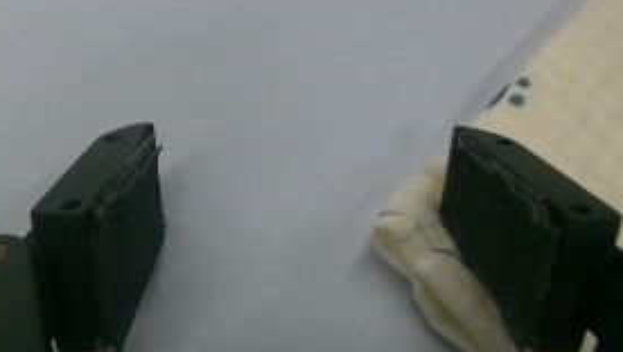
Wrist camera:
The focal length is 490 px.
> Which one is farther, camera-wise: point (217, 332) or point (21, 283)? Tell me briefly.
Depth comparison of point (217, 332) and point (21, 283): the farther is point (217, 332).
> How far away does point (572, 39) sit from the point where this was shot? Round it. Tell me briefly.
The range from the camera to point (572, 39) is 13 centimetres.
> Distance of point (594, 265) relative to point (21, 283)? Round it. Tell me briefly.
Between point (21, 283) and point (594, 265), the distance is 8 centimetres.
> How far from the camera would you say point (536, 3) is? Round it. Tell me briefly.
The camera sees point (536, 3) at a depth of 15 centimetres.
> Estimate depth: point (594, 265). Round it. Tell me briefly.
From the lens, point (594, 265) is about 7 centimetres away.
